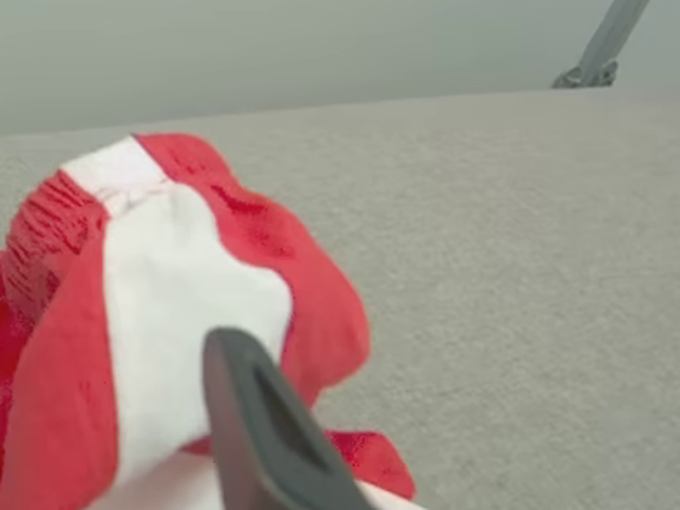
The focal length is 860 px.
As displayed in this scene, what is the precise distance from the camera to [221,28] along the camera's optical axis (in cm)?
82.0

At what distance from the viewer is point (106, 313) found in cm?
13.5

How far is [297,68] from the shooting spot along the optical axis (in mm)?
928

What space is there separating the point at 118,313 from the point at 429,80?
0.993 metres

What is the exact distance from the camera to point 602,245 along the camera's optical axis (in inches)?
18.07

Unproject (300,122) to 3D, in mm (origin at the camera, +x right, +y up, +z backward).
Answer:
(-23, 75, -504)

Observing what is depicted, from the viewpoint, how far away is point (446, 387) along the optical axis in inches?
12.98

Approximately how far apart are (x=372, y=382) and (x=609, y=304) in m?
0.137

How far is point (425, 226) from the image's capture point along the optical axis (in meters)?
0.426

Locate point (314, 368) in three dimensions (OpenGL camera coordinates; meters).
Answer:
(-0.005, -0.021, -0.168)

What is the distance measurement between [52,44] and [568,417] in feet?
1.754

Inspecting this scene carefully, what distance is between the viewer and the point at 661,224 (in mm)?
499

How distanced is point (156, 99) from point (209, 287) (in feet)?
2.306

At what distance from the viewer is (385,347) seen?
1.107ft

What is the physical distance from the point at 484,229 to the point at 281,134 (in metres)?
0.116

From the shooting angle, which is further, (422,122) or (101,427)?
(422,122)

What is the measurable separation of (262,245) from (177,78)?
687 millimetres

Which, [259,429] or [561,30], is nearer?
[259,429]

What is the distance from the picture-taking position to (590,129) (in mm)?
596

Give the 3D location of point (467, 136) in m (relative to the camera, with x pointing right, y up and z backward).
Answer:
(0.067, 0.067, -0.535)

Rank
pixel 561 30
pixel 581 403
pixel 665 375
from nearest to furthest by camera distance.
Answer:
pixel 581 403, pixel 665 375, pixel 561 30

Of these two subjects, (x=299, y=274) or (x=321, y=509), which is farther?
(x=299, y=274)

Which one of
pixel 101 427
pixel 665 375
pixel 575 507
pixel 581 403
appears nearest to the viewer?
pixel 101 427
